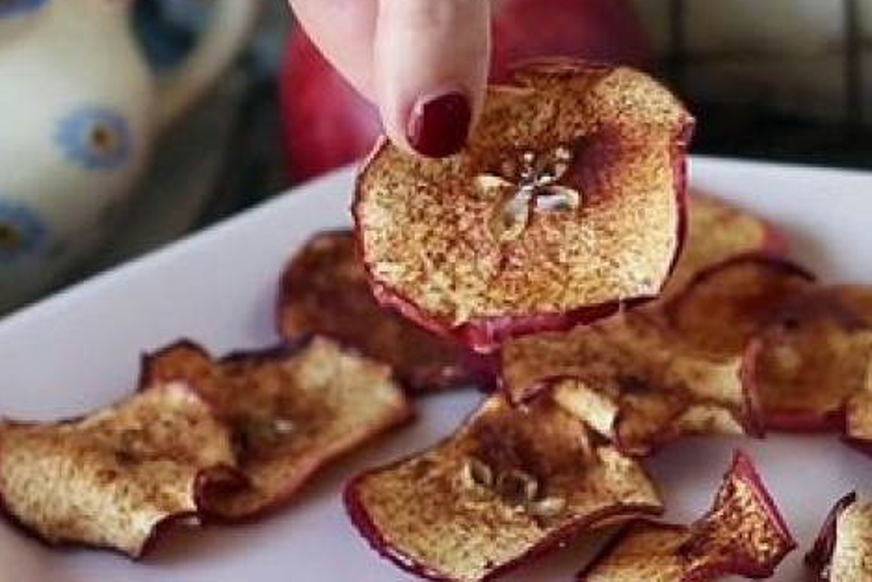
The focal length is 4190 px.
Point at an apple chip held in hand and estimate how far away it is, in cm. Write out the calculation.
Pixel: (532, 207)
Endpoints: (372, 285), (692, 121)
Span in pixels = √((692 - 372)² + (285 - 121)²) = 360 px
True span ≈ 6.1 cm
Distance = focal length × true span / span in pixels = 4190 × 6.1 / 360 = 71.0 cm
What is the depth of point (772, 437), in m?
0.753
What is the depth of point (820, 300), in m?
0.779
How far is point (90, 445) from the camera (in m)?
0.750
